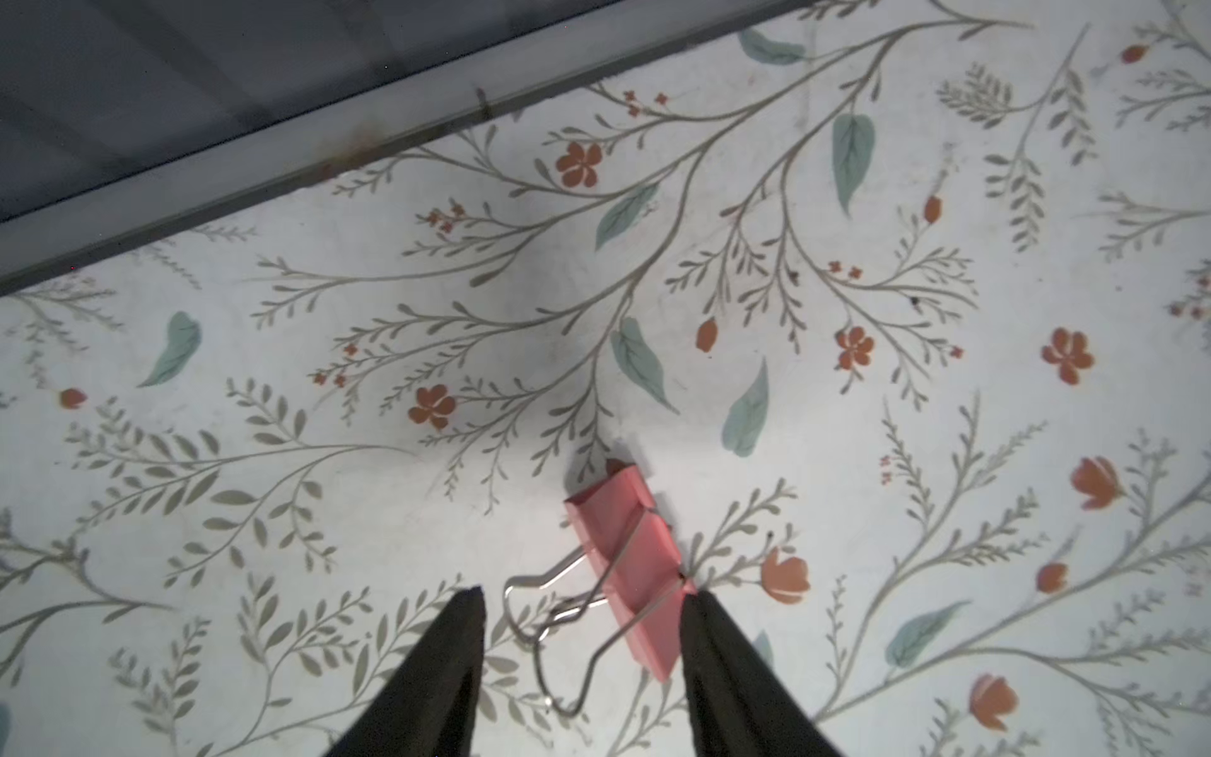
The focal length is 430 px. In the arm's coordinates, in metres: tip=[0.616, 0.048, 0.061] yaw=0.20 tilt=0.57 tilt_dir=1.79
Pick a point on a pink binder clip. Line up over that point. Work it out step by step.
Pink binder clip: pixel (628, 545)
Going straight down, the gripper lands at: (591, 558)
Error right in the image: about 0.011 m
Error up in the image: about 0.005 m
Image right, in the arm's axes = (cos(yaw), sin(yaw)) = (cos(0.20), sin(0.20)) = (0.980, 0.199)
Image up, in the arm's axes = (-sin(yaw), cos(yaw)) = (-0.199, 0.980)
Move = error right * image right + error up * image up = 0.011 * (0.980, 0.199) + 0.005 * (-0.199, 0.980) = (0.010, 0.007) m
Target = tip + move = (0.616, 0.048) + (0.010, 0.007) = (0.626, 0.055) m
Distance to move = sqrt(0.010^2 + 0.007^2) = 0.012 m
Already lined up (within 0.02 m)? 0.012 < 0.02, so yes
